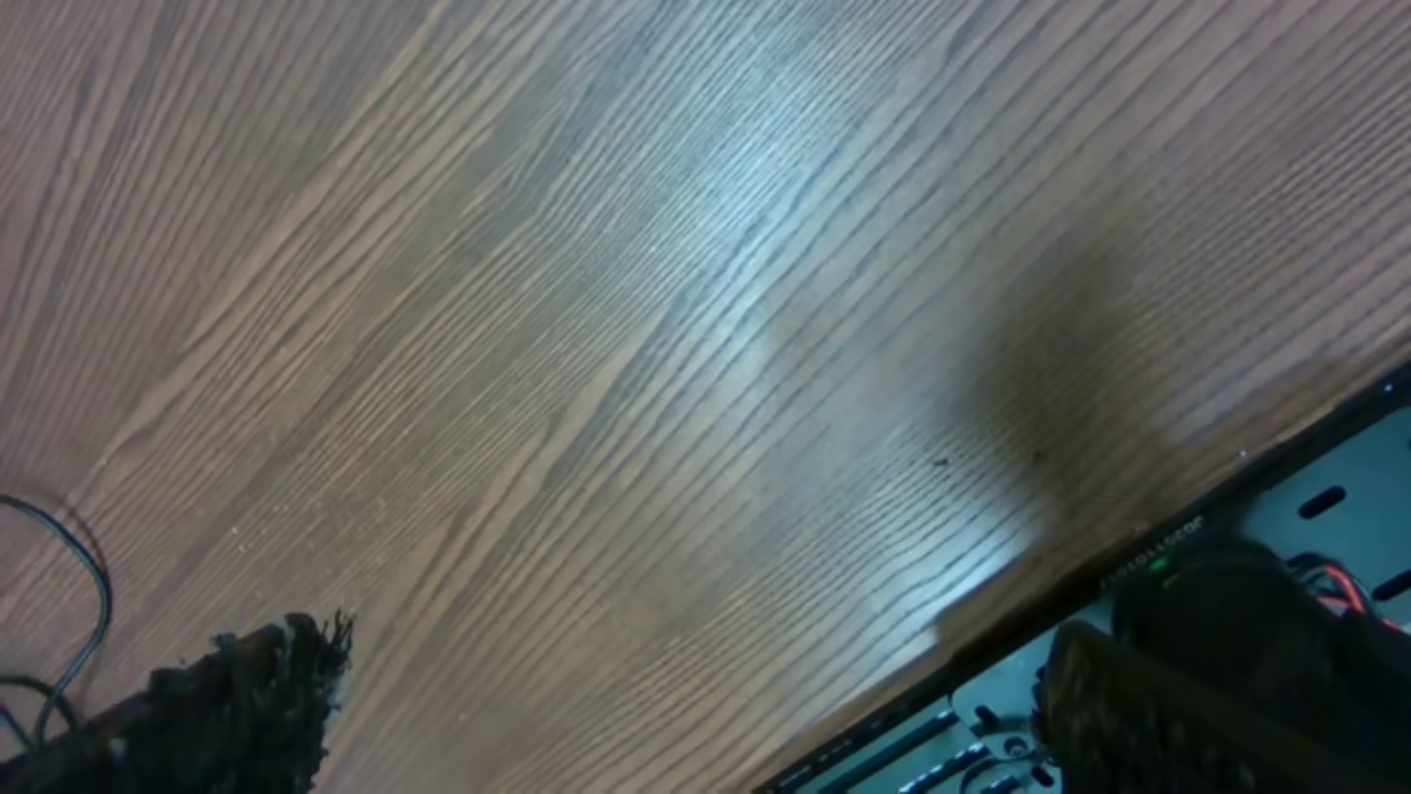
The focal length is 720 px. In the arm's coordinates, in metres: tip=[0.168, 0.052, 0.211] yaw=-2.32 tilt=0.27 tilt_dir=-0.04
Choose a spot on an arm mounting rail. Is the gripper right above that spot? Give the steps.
Arm mounting rail: pixel (1372, 490)
Spot straight below the gripper: (793, 360)
Offset right in the image ~ 0.208 m
Offset up in the image ~ -0.034 m
Image right, in the arm's axes = (cos(yaw), sin(yaw)) = (cos(-2.32), sin(-2.32)) = (-0.681, -0.732)
Image up, in the arm's axes = (-sin(yaw), cos(yaw)) = (0.732, -0.681)
Move = offset right * image right + offset up * image up = 0.208 * (-0.681, -0.732) + (-0.034) * (0.732, -0.681) = (-0.167, -0.129) m
Goal = tip + move = (0.168, 0.052) + (-0.167, -0.129) = (0.001, -0.077) m
Length of the move = sqrt((-0.167)**2 + (-0.129)**2) = 0.211 m
Lined up (within 0.02 m)? 0.211 >= 0.02, so no
